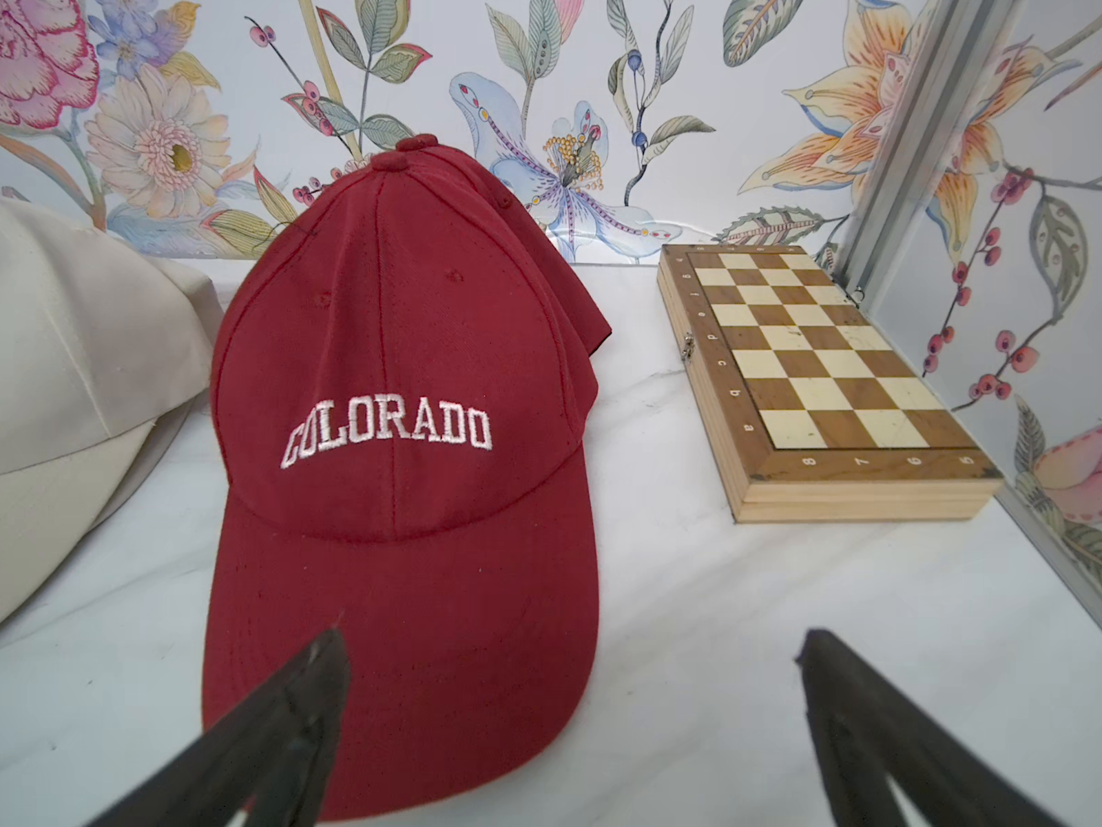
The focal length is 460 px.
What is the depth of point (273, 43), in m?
0.379
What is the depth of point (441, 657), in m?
0.163
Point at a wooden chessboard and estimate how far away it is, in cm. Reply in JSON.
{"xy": [833, 435], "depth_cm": 23.3}
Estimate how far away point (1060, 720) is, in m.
0.173
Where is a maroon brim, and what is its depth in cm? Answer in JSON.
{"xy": [461, 610], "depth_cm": 17.2}
